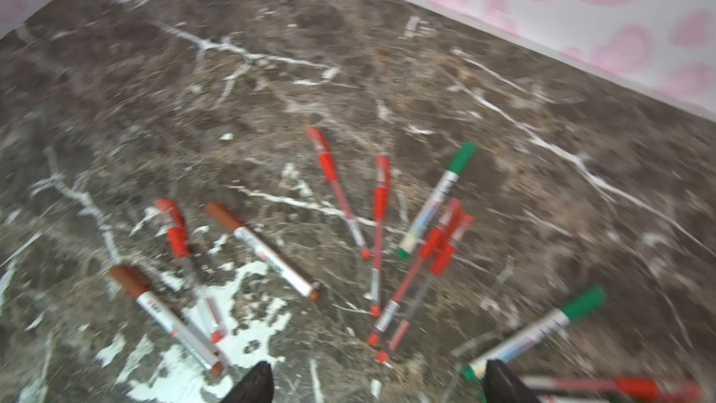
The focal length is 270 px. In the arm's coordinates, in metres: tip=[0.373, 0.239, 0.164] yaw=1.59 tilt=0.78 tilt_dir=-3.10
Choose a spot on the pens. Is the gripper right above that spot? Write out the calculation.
Pens: at (380, 206)
Where the gripper would land: (378, 315)
Gap right in the image ≈ 0.003 m
Gap up in the image ≈ 0.094 m
Image right, in the arm's axes = (cos(yaw), sin(yaw)) = (cos(1.59), sin(1.59)) = (-0.019, 1.000)
Image up, in the arm's axes = (-sin(yaw), cos(yaw)) = (-1.000, -0.019)
Move = gap right × image right + gap up × image up = 0.003 × (-0.019, 1.000) + 0.094 × (-1.000, -0.019) = (-0.094, 0.001) m
Goal = tip + move = (0.373, 0.239) + (-0.094, 0.001) = (0.279, 0.240) m
Distance to move = √((-0.094)² + 0.001²) = 0.094 m
Lined up (within 0.02 m)? 0.094 ≥ 0.02, so no
